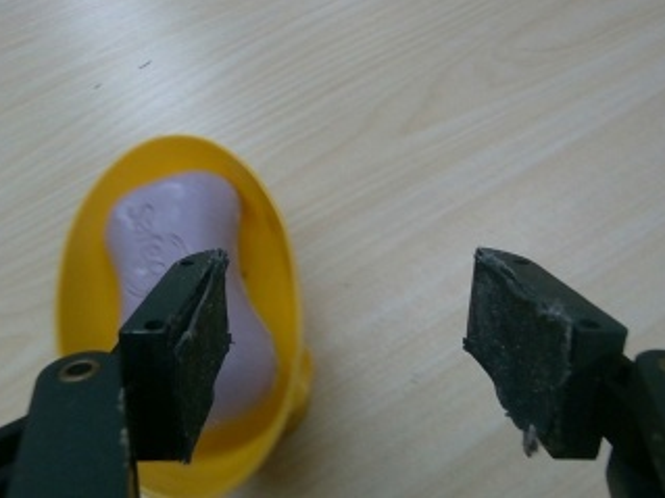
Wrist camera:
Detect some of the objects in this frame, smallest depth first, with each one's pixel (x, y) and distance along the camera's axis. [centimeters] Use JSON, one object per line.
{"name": "yellow soap dish", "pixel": [88, 305], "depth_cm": 14.8}
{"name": "purple soap bar", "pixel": [155, 226], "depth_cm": 15.1}

